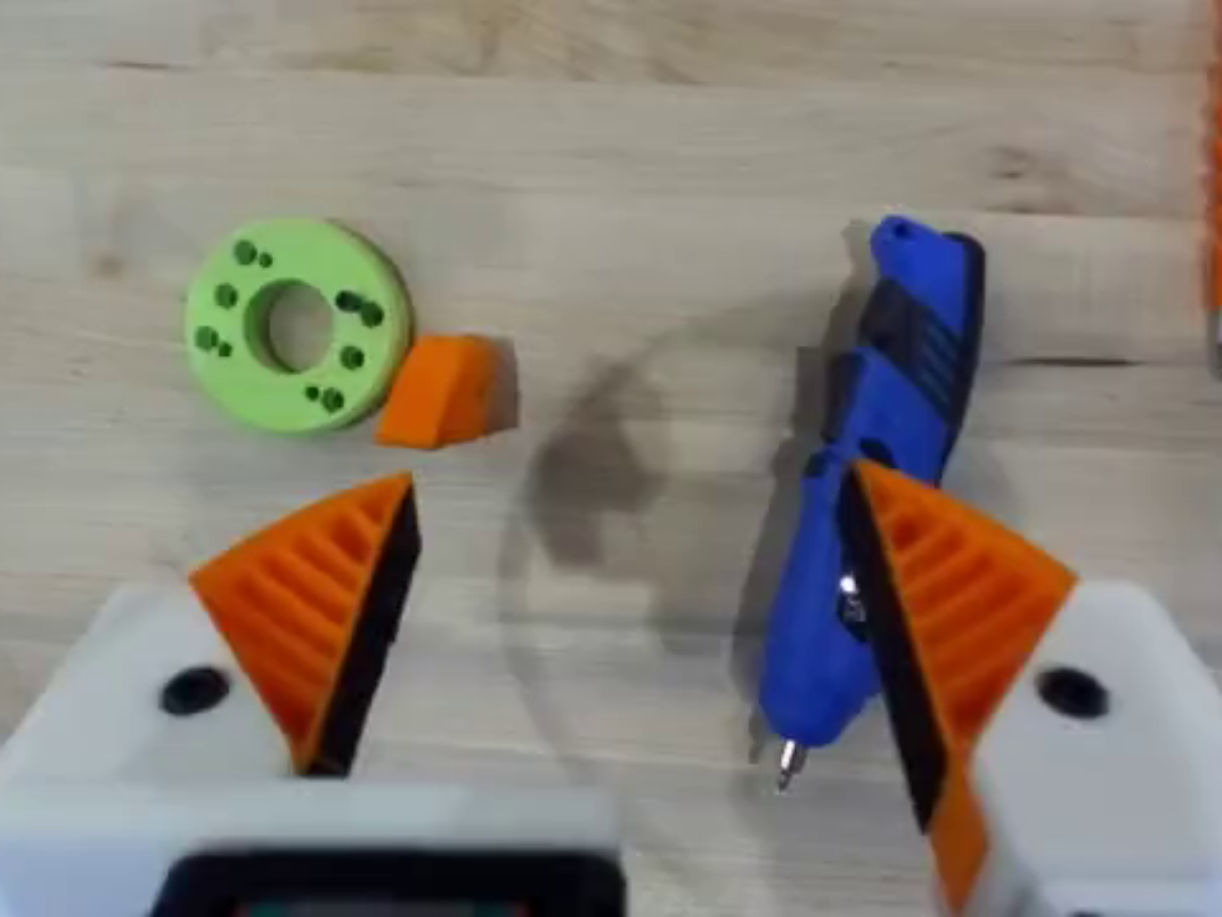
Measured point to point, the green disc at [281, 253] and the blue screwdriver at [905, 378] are 24.7cm apart.
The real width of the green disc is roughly 9.1cm.
